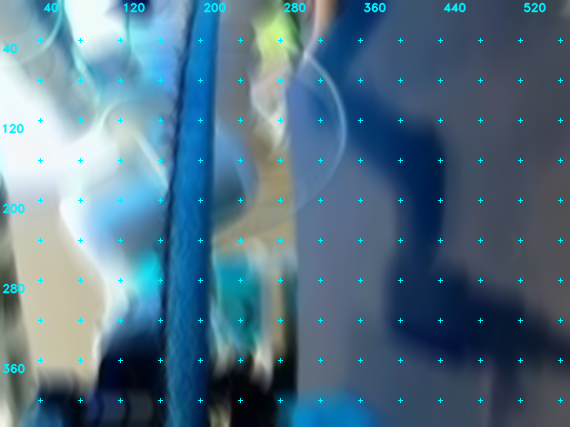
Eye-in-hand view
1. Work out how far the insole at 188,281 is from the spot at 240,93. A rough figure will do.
2208 mm
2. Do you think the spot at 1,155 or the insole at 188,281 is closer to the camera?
the insole at 188,281
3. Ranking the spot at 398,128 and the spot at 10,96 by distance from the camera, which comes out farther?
the spot at 10,96
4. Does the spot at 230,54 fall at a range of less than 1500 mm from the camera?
no
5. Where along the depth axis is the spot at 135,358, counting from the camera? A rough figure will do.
245 mm
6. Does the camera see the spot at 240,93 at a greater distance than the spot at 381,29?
yes
